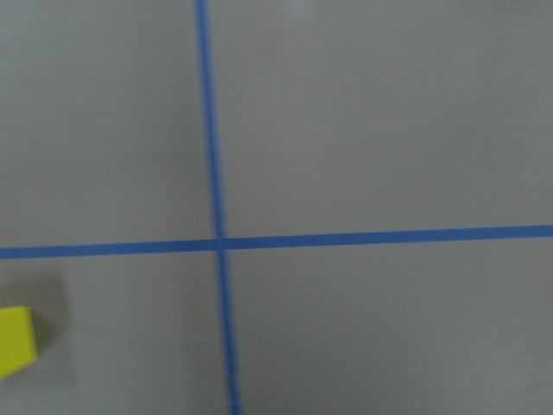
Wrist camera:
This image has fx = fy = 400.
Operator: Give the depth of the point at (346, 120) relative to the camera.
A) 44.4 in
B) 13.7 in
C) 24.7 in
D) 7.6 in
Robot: B) 13.7 in
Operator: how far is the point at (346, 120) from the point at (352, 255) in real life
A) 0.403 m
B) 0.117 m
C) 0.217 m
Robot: B) 0.117 m
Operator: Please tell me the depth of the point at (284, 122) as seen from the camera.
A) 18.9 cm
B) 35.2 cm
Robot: B) 35.2 cm
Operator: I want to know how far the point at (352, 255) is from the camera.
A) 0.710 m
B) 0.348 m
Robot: B) 0.348 m
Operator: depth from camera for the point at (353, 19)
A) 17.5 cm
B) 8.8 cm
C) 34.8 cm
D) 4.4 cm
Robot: C) 34.8 cm
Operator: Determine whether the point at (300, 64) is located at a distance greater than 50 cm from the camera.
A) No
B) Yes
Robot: A) No
